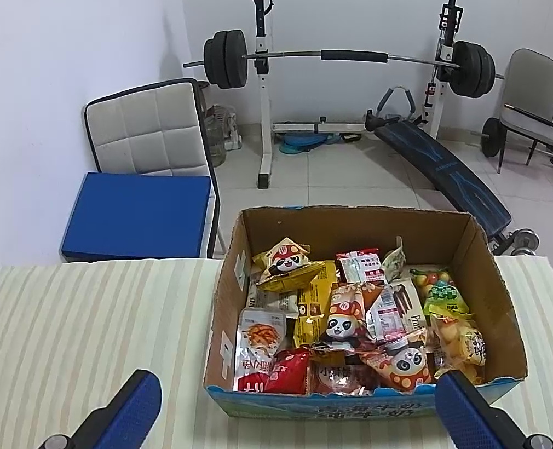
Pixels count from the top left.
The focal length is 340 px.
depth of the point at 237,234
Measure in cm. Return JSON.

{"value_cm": 42.0}

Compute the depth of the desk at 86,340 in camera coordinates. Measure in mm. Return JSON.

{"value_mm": 425}

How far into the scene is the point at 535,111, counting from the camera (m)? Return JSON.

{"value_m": 1.528}

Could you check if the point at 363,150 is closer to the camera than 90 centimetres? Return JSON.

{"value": false}

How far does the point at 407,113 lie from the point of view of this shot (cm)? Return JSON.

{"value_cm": 187.2}

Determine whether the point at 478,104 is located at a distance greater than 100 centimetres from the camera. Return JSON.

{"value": true}

